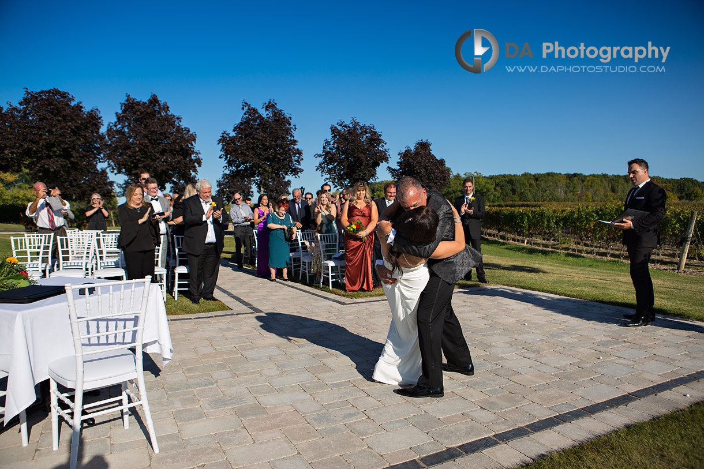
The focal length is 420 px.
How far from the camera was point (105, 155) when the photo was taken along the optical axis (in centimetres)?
2362

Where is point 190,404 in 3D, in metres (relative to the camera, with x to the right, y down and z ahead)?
(-1.38, 1.45, 3.60)

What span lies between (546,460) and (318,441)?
1529 millimetres

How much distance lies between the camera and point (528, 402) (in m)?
3.63

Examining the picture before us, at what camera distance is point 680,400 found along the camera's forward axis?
143 inches

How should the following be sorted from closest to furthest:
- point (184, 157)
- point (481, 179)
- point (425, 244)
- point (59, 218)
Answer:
point (425, 244), point (59, 218), point (184, 157), point (481, 179)

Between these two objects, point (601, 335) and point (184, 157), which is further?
point (184, 157)

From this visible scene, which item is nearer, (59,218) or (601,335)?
(601,335)

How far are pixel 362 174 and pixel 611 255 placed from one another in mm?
10680

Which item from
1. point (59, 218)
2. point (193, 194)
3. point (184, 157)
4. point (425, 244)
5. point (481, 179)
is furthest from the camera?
point (481, 179)

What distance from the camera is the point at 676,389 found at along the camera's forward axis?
3.84 meters

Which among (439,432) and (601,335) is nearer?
(439,432)

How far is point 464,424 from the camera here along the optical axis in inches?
128

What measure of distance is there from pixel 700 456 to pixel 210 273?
688 centimetres

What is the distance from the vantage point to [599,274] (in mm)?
12164

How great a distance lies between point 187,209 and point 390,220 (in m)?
4.37

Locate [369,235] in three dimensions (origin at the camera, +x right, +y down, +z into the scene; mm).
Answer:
(355, 23, 8484)

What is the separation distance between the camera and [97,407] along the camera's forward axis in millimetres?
3652

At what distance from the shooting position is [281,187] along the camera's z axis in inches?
744

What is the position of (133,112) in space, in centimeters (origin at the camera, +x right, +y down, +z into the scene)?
(-1255, -698, 2412)

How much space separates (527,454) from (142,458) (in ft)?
8.43

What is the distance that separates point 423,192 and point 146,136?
23891 mm

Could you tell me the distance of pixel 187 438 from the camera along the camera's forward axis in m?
3.04
